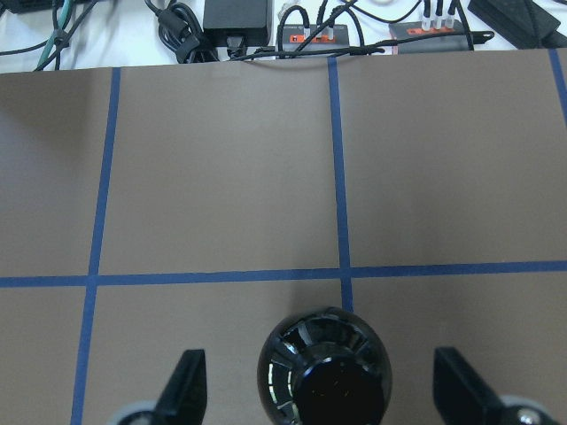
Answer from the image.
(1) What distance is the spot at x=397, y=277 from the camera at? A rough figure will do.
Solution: 38 cm or so.
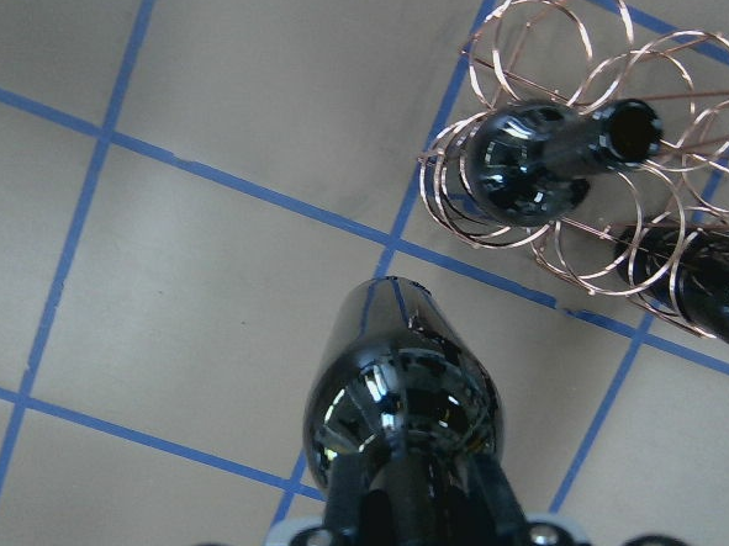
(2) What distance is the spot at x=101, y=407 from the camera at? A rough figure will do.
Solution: 50 cm or so.
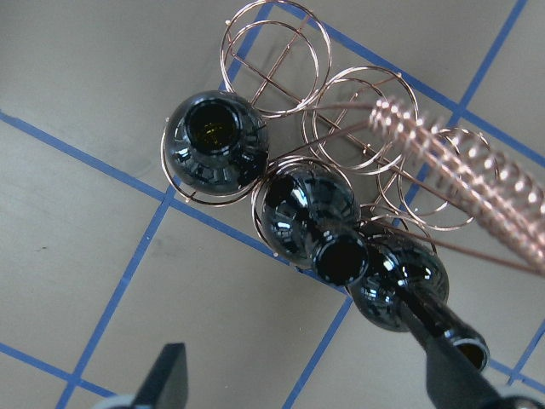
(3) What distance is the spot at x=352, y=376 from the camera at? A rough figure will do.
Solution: 47 cm or so.
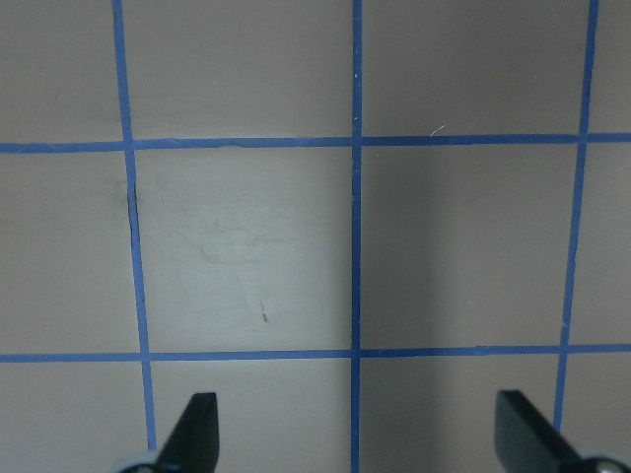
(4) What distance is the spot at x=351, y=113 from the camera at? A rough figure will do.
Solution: 48 cm or so.
